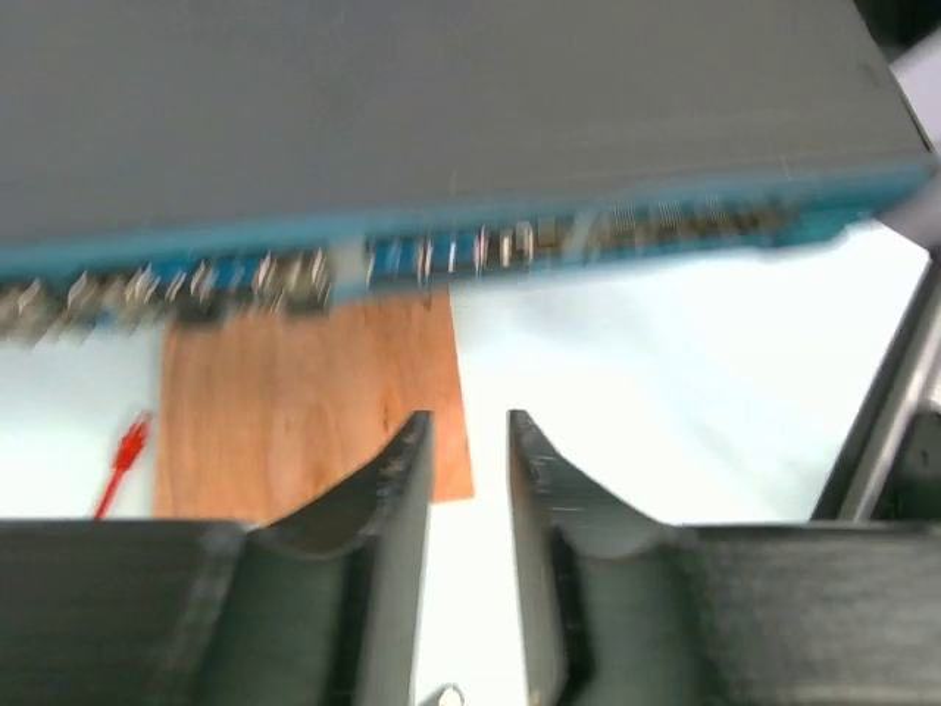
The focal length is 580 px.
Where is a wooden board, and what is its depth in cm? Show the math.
Location: (275, 408)
Edge pixels: (160, 430), (460, 394)
Size in the image = √((460 − 160)² + (430 − 394)²) = 302 px
Physical size ≈ 21.8 cm
Distance = focal length × physical size / size in the image = 580 × 21.8 / 302 = 41.9 cm
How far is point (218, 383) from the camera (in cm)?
42.2
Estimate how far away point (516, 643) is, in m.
0.39
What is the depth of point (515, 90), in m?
0.15
